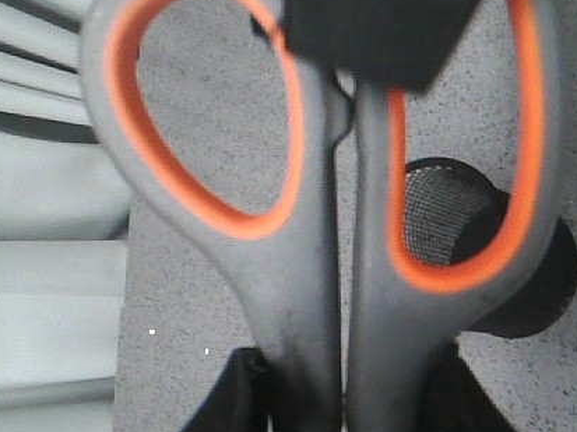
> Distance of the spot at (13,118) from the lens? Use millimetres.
Roughly 645mm from the viewpoint.
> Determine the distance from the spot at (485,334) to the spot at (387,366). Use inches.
The distance is about 12.6in.
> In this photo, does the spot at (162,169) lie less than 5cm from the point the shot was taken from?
no
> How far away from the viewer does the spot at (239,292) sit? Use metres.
Depth: 0.105m.
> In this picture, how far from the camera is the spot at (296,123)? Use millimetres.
Estimated at 99mm.
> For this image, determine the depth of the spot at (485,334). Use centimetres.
Looks like 40.4cm.
